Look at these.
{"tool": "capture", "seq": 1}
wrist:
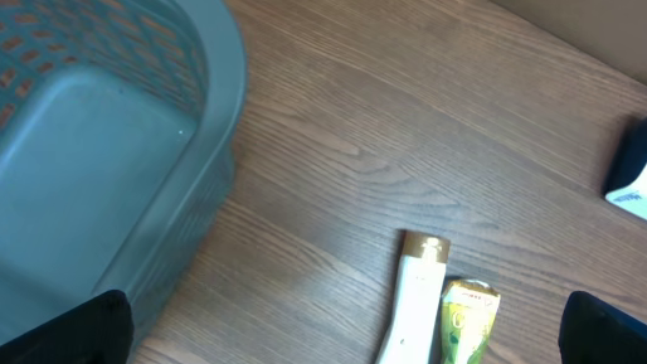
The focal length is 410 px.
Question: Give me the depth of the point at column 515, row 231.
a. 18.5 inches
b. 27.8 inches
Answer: a.

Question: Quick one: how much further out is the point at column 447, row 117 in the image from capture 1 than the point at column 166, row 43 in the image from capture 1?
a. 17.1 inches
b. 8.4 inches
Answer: b.

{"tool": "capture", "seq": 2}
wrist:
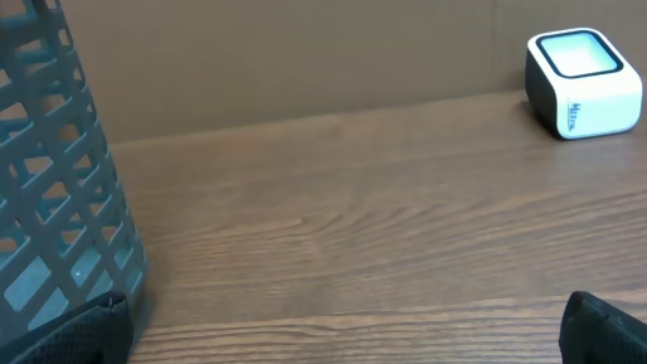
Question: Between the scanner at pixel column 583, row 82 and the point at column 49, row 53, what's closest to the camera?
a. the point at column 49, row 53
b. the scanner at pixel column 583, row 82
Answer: a.

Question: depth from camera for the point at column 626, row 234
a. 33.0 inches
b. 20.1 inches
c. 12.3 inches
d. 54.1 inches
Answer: c.

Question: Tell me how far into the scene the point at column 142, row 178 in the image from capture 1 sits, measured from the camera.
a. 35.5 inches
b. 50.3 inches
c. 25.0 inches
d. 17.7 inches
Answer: d.

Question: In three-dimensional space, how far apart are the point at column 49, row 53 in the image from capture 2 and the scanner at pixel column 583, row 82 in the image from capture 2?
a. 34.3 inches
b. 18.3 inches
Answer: b.

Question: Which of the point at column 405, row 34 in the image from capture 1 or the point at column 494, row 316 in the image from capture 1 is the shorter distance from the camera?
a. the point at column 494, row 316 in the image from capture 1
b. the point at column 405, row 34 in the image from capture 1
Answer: a.

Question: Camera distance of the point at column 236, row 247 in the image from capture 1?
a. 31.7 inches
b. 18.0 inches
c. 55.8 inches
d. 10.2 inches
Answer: b.

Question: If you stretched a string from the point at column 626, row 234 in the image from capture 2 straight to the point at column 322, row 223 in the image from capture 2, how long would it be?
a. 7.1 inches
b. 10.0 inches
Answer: b.

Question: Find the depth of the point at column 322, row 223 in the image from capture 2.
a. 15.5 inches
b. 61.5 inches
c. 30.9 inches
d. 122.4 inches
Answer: a.

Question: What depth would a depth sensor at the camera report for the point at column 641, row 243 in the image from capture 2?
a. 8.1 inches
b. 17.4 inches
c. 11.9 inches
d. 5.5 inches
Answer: c.

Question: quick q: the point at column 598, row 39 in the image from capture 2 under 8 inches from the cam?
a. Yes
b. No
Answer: b.

